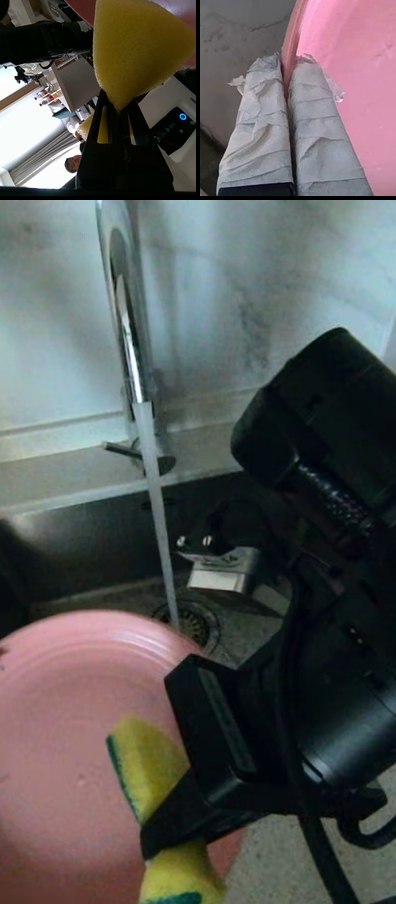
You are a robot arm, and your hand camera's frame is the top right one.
Question: The spot at pixel column 232, row 61 is how far from the camera in inches? A rough figure will do. Just the number.
Answer: 22

Question: how far apart the spot at pixel column 281, row 26 and the spot at pixel column 232, row 61
Report lengths in inches. A rough figure will do. Just the number.
Answer: 4

Question: Tell me how far it is between the spot at pixel column 209, row 53 and the spot at pixel column 205, row 24. Report lengths in inches. A rough figure will do. Just the number.
Answer: 2

